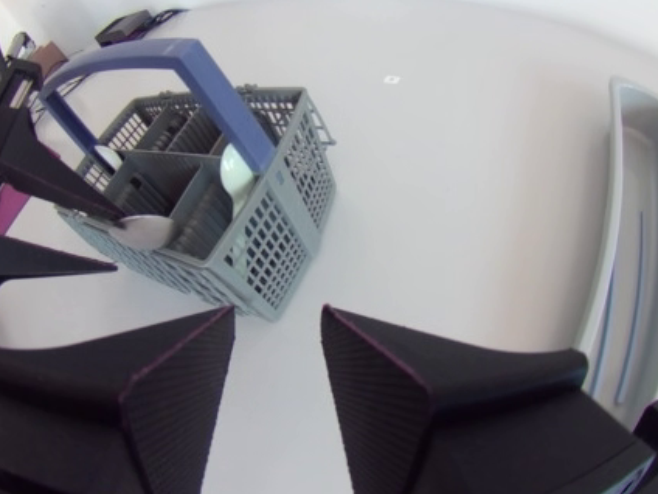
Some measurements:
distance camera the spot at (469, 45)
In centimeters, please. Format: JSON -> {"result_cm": 40.5}
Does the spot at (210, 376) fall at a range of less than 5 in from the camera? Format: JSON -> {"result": true}
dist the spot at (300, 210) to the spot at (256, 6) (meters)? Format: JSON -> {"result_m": 0.655}
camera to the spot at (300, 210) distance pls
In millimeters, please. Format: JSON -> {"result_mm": 257}
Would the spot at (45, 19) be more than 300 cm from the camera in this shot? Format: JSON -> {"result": false}
